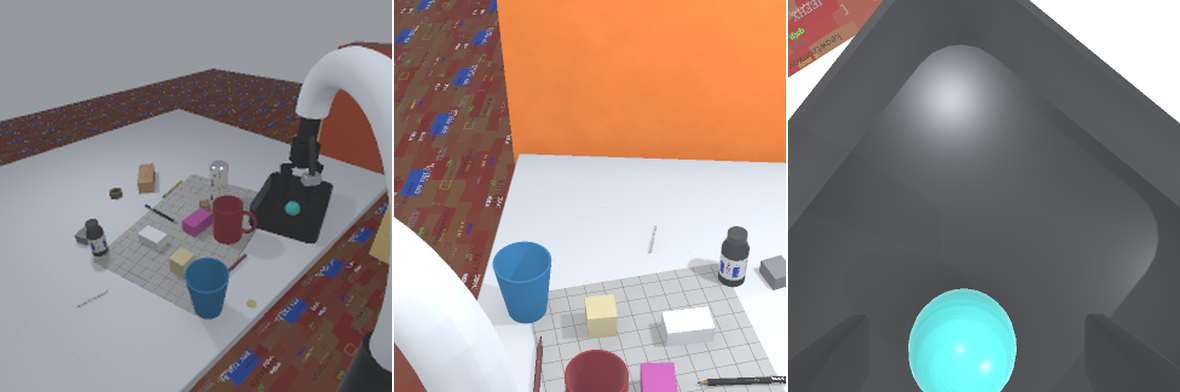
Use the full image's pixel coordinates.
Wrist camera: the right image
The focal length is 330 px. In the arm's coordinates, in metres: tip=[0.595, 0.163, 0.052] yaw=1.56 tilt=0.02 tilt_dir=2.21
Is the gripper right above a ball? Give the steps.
Ball: pixel (961, 349)
Spot straight below the gripper: (976, 318)
Error right in the image ≈ -0.005 m
Error up in the image ≈ -0.007 m
Image right, in the arm's axes = (cos(yaw), sin(yaw)) = (cos(1.56), sin(1.56)) = (0.011, 1.000)
Image up, in the arm's axes = (-sin(yaw), cos(yaw)) = (-1.000, 0.011)
Move = error right * image right + error up * image up = -0.005 * (0.011, 1.000) + (-0.007) * (-1.000, 0.011) = (0.007, -0.005) m
Goal = tip + move = (0.595, 0.163) + (0.007, -0.005) = (0.602, 0.158) m
Distance to move = sqrt(0.007^2 + (-0.005)^2) = 0.009 m
Lined up (within 0.02 m)? 0.009 < 0.02, so yes
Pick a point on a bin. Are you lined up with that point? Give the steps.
Bin: pixel (1000, 209)
Spot straight below the gripper: (976, 318)
Error right in the image ≈ 0.012 m
Error up in the image ≈ 0.033 m
Image right, in the arm's axes = (cos(yaw), sin(yaw)) = (cos(1.56), sin(1.56)) = (0.011, 1.000)
Image up, in the arm's axes = (-sin(yaw), cos(yaw)) = (-1.000, 0.011)
Move = error right * image right + error up * image up = 0.012 * (0.011, 1.000) + 0.033 * (-1.000, 0.011) = (-0.033, 0.012) m
Goal = tip + move = (0.595, 0.163) + (-0.033, 0.012) = (0.562, 0.175) m
Distance to move = sqrt((-0.033)^2 + 0.012^2) = 0.035 m
Lined up (within 0.02 m)? 0.035 >= 0.02, so no
